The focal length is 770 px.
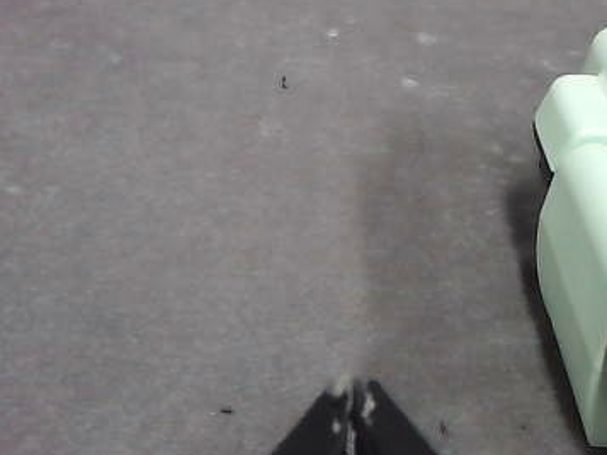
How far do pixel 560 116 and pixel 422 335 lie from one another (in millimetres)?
97

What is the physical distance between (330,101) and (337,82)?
0.024 metres

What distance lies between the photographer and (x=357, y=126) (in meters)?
0.417

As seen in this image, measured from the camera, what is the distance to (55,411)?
25.8 cm

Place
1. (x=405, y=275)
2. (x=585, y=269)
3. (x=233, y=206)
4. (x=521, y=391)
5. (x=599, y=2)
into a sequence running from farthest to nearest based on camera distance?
(x=599, y=2)
(x=233, y=206)
(x=405, y=275)
(x=521, y=391)
(x=585, y=269)

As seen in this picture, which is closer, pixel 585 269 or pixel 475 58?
pixel 585 269

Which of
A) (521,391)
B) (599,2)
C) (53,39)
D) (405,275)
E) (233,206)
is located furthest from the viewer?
(599,2)

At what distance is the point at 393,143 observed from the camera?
1.325 feet

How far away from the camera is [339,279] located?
31.5cm

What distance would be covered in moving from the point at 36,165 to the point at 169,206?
7.2 centimetres

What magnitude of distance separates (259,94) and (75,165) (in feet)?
0.380

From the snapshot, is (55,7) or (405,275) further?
(55,7)

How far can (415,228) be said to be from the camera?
34.5 cm

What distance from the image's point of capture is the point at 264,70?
466mm

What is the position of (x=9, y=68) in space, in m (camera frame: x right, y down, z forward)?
(-0.166, -0.090, 0.451)

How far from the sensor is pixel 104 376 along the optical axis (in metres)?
0.271

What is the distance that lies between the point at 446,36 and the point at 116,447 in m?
0.372

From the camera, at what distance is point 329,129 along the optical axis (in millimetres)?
413

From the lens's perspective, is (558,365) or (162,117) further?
(162,117)

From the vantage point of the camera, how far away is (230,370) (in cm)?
27.5

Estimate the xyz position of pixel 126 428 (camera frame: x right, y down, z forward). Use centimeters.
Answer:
(-5.7, 6.5, 25.4)

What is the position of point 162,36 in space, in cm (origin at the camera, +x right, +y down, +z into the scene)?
(-8.9, -12.2, 49.8)

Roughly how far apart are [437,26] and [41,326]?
0.356 metres
